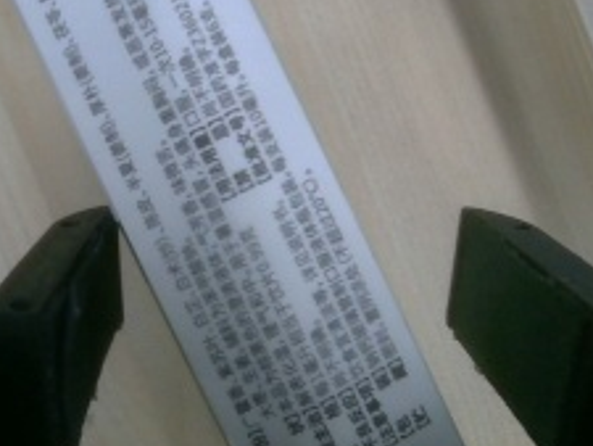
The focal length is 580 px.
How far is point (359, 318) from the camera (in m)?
0.073
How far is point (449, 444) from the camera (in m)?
0.073
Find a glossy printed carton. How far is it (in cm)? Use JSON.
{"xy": [230, 193], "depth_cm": 7.2}
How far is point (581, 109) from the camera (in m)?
0.171
